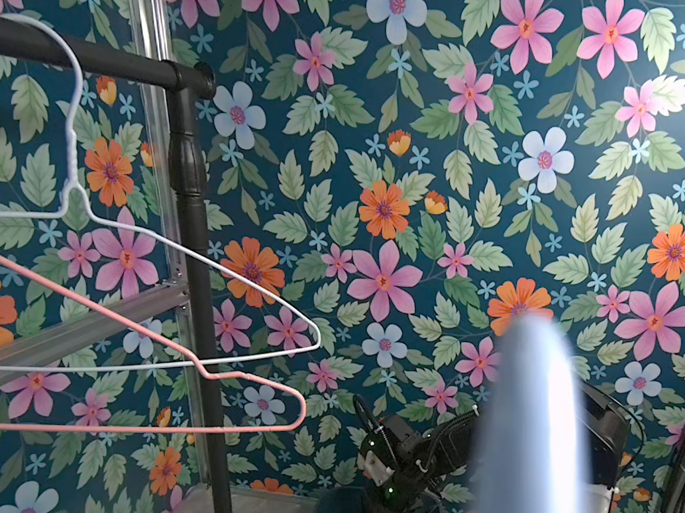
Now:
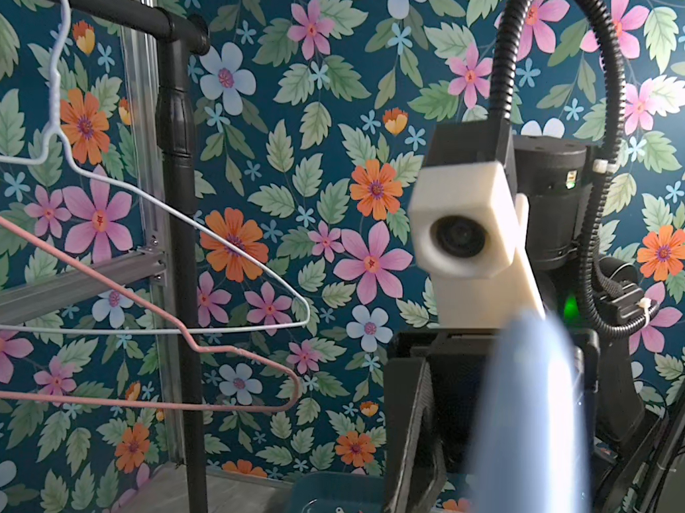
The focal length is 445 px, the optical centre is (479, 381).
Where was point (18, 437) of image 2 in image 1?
[59, 466]
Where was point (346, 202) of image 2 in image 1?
[355, 224]
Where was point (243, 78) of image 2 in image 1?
[253, 113]
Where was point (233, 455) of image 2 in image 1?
[260, 473]
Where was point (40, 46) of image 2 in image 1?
[66, 102]
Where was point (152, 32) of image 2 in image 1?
[160, 84]
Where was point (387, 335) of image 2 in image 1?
[402, 351]
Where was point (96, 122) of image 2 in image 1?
[120, 166]
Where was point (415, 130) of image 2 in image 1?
[419, 150]
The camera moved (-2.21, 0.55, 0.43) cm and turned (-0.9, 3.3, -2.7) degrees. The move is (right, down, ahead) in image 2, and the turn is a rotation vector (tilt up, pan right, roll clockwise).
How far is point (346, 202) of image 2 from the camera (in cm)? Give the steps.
In image 1: (355, 224)
Lens distortion: small, but non-square pixels can throw off triangulation
Depth by eye ≈ 79.2 cm
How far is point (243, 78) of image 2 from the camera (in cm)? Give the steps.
In image 1: (253, 113)
Lens distortion: small, but non-square pixels can throw off triangulation
Depth by eye ≈ 72.1 cm
